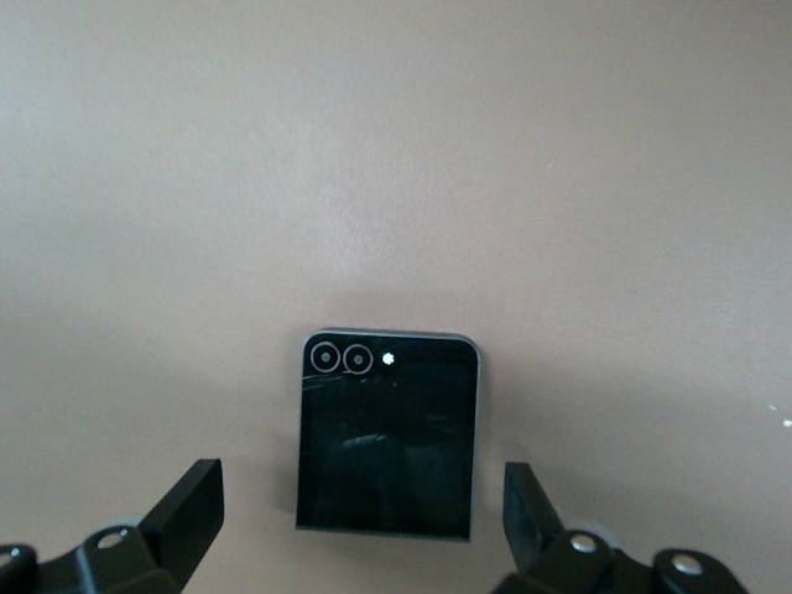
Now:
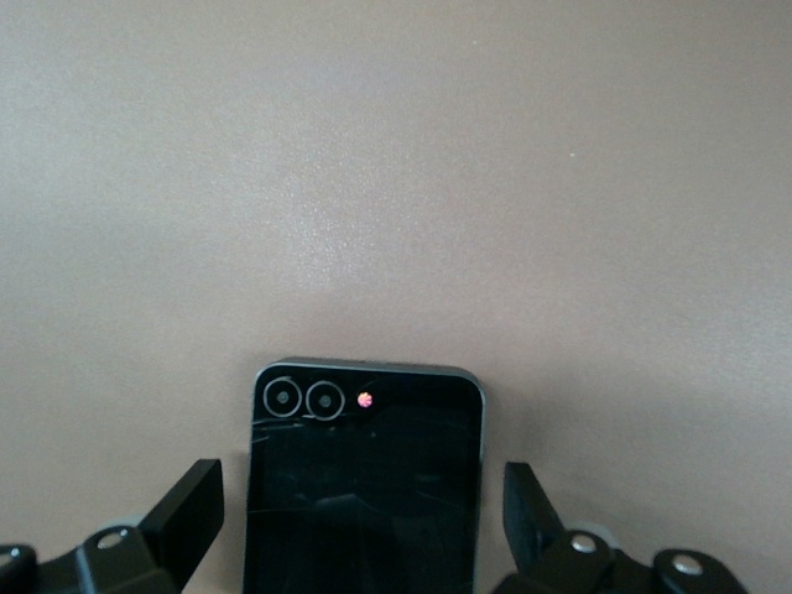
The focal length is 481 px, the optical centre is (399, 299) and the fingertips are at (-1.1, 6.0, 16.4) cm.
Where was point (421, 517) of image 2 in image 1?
[430, 446]
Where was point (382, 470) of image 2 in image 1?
[403, 414]
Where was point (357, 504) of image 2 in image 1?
[381, 440]
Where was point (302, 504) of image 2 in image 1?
[341, 440]
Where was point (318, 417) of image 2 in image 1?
[353, 372]
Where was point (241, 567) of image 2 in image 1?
[296, 493]
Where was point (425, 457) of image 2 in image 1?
[435, 404]
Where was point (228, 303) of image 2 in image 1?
[278, 286]
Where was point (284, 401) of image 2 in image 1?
[326, 360]
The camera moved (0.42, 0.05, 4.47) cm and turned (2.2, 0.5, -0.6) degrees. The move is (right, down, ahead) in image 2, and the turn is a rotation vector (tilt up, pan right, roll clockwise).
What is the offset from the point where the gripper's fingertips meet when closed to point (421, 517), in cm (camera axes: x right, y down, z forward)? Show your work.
Match in image 1: (430, 446)
Lens distortion: small
Without the rotation = (430, 446) rotated by (-2.2, -0.5, 0.6) degrees = (424, 467)
Disparity in y = 467 − 517 = -50 px
Pixels from centre = 467 − 299 = 168 px
Depth = (focal length × move down − pixels from centre × move ahead) ÷ disparity = (481 × 0.05 − 168 × 4.47) ÷ (-50) = (24.05 − 750.96) ÷ (-50) = -726.91 ÷ (-50) = 14.5 cm
Right of the camera = (x − centre x) × depth ÷ focal length = (421 − 399) × 14.5 ÷ 481 = 0.7 cm
Down from the camera = (y − centre y) × depth ÷ focal length = (517 − 299) × 14.5 ÷ 481 = 6.6 cm
Offset = (right, down, depth) − fingertips = (0.7, 6.6, 14.5) − (-1.1, 6.0, 16.4) = (1.8, 0.6, -1.9) cm
Would the fingertips close on that exact spot? yes
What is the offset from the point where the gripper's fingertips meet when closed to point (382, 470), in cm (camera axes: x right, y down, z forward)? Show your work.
Match in image 1: (403, 414)
Lens distortion: small
Without the rotation = (403, 414) rotated by (-2.2, -0.5, 0.6) degrees = (398, 434)
Disparity in y = 434 − 470 = -36 px
Pixels from centre = 434 − 299 = 135 px
Depth = (focal length × move down − pixels from centre × move ahead) ÷ disparity = (481 × 0.05 − 135 × 4.47) ÷ (-36) = (24.05 − 603.45) ÷ (-36) = -579.4 ÷ (-36) = 16.1 cm
Right of the camera = (x − centre x) × depth ÷ focal length = (382 − 399) × 16.1 ÷ 481 = -0.6 cm
Down from the camera = (y − centre y) × depth ÷ focal length = (470 − 299) × 16.1 ÷ 481 = 5.7 cm
Offset = (right, down, depth) − fingertips = (-0.6, 5.7, 16.1) − (-1.1, 6.0, 16.4) = (0.5, -0.3, -0.3) cm
Would the fingertips close on that exact spot? yes
